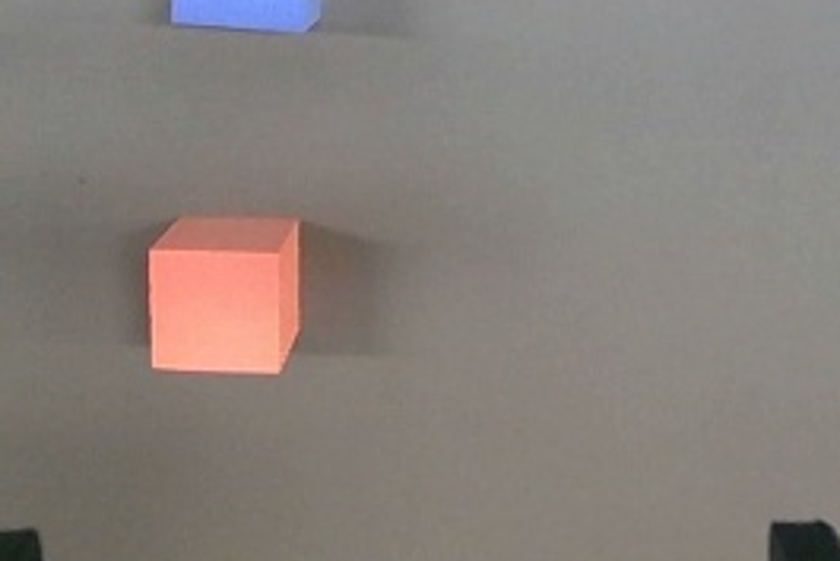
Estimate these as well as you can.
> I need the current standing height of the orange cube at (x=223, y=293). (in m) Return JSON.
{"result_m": 0.061}
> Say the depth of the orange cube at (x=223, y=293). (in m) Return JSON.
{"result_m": 0.582}
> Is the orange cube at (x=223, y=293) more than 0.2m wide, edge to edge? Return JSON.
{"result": false}
